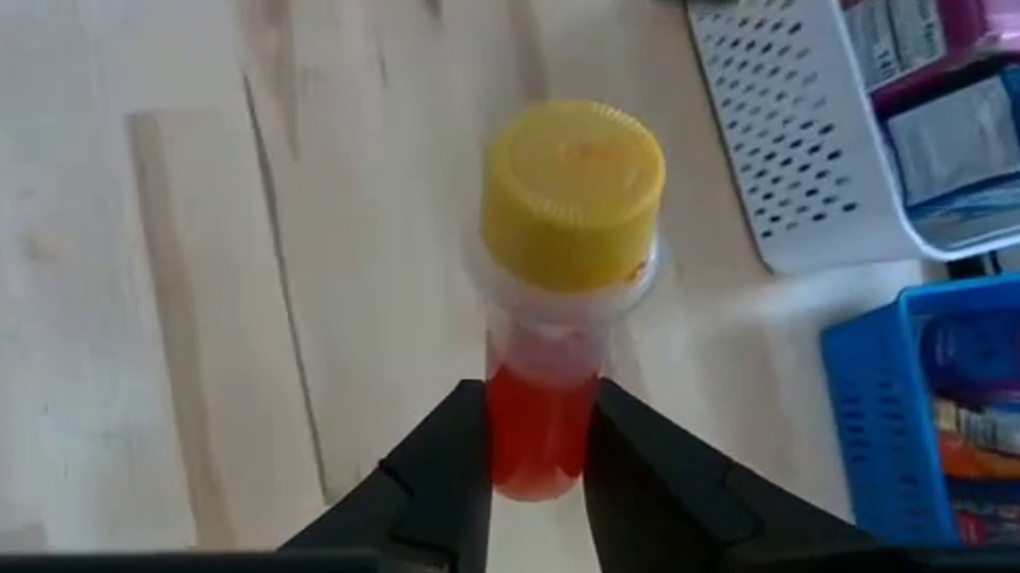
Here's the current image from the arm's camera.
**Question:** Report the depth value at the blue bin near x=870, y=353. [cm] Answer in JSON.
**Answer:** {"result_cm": 30.7}

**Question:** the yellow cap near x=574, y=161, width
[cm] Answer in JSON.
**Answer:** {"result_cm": 1.5}

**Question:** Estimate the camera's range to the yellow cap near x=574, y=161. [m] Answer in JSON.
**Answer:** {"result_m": 0.059}

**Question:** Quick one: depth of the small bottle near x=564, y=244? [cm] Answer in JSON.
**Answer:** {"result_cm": 5.7}

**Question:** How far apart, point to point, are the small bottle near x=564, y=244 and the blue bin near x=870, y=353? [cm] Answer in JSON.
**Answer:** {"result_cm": 30.3}

